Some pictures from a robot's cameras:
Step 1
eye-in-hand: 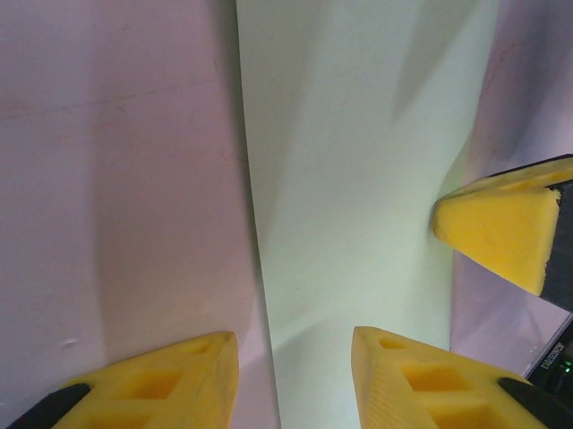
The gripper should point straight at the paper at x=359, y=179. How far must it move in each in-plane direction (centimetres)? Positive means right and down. [2.0, -3.5]
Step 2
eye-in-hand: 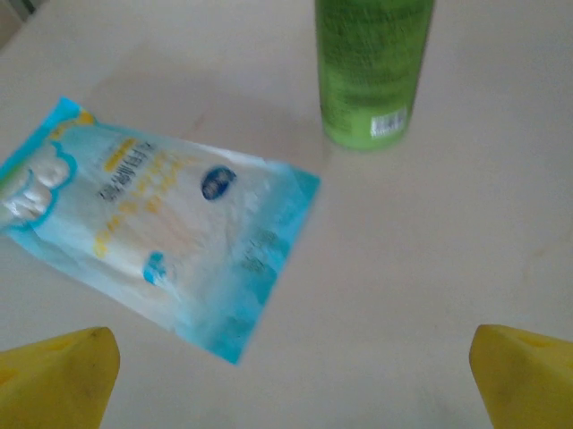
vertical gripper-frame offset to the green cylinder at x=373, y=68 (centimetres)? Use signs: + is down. -6.3
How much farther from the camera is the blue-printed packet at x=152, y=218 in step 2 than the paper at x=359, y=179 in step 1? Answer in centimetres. 6.2
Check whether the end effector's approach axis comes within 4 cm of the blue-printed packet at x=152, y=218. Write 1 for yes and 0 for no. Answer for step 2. 0
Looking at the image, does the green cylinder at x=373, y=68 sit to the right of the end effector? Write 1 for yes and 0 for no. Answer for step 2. 1
